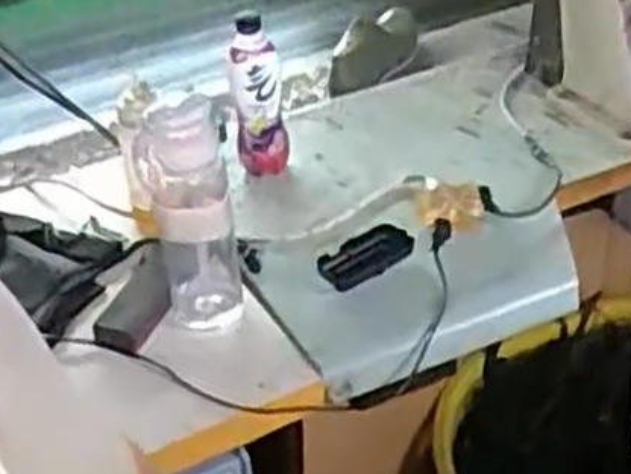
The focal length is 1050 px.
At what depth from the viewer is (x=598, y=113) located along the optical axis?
4.853 feet

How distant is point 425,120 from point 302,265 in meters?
0.45

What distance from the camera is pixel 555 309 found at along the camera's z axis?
1183 mm

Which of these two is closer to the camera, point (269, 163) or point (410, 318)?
point (410, 318)

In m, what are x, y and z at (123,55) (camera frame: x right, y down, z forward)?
(-0.403, -0.381, 2.187)

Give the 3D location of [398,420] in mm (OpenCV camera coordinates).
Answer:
(138, 307, 1766)

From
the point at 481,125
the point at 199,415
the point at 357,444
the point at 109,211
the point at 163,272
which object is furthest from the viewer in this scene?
the point at 357,444

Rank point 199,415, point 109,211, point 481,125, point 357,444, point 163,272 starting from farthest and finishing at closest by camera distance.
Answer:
1. point 357,444
2. point 481,125
3. point 109,211
4. point 163,272
5. point 199,415

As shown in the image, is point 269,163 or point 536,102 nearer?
point 269,163

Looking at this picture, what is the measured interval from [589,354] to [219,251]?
869 mm

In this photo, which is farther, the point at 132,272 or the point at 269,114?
the point at 269,114

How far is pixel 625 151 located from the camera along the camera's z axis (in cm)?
137.6

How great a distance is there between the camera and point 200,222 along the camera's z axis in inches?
42.97

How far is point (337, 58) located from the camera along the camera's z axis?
178.6 centimetres

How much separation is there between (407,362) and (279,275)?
181 mm

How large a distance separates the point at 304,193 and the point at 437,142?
0.21 m

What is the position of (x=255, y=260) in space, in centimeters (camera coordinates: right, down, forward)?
(-7.1, 2.8, 123.1)

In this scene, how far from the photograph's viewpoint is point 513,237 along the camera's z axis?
1254 mm

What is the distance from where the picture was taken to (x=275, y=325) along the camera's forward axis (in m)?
1.13

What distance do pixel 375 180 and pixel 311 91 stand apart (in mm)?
415

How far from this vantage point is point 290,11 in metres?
2.29

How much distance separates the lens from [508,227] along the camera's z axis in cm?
126.6

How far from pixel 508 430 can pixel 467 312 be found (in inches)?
29.21
